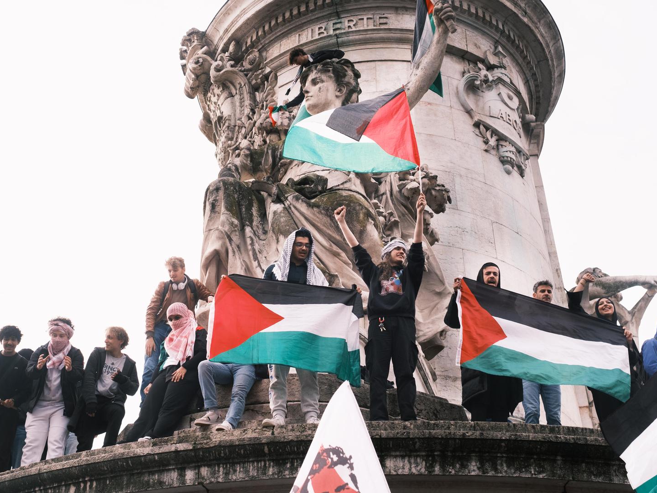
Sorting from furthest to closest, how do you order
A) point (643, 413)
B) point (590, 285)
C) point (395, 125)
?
point (590, 285), point (395, 125), point (643, 413)

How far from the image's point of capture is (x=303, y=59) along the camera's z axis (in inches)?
508

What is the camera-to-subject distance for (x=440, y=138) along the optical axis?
45.2ft

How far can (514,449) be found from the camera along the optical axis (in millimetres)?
7352

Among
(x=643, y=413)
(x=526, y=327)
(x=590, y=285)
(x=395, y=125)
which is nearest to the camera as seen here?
(x=643, y=413)

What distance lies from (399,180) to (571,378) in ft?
14.5

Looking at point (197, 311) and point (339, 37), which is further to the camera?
point (339, 37)

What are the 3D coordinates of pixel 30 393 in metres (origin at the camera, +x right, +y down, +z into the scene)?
(-2.83, 1.40, 9.54)

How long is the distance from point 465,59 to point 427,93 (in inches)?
48.8

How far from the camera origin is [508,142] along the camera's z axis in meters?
14.6

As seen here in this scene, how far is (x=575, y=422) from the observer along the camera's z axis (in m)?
12.5

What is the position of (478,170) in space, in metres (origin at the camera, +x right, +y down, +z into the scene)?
(2.11, -1.06, 13.83)

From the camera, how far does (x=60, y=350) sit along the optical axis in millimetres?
9581

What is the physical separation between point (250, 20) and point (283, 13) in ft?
1.81

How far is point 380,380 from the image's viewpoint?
8.16m

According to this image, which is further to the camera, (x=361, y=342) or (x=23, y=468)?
(x=361, y=342)

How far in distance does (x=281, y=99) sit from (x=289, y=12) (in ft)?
5.43

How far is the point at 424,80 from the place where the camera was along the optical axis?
12.5 m

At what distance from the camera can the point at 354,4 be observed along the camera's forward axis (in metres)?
14.9

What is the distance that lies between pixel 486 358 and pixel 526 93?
28.1 ft

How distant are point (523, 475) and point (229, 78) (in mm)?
9444

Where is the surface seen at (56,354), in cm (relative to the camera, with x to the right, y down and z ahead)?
(-259, 102, 955)

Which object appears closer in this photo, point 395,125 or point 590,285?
point 395,125
